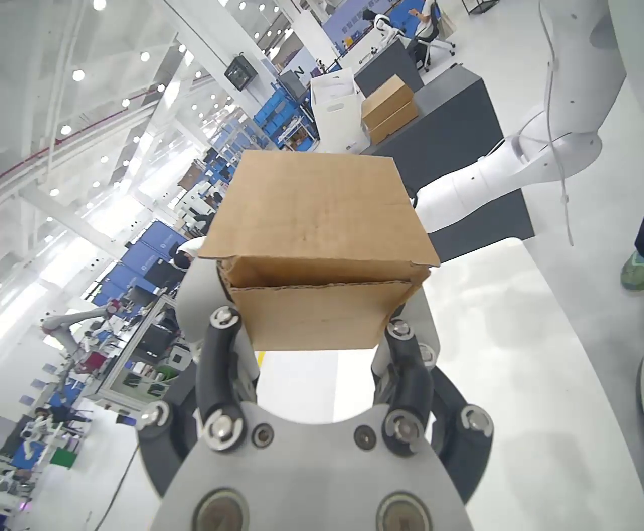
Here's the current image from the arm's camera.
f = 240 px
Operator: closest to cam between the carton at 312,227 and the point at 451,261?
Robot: the carton at 312,227
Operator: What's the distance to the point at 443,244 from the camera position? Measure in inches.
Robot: around 53.5 in
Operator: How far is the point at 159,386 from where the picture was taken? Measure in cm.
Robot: around 266.2 cm
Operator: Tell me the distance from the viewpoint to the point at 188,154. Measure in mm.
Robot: around 7225 mm
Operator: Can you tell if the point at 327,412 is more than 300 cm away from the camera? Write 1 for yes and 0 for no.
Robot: 0
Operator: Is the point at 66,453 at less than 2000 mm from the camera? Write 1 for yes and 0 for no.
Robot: 0
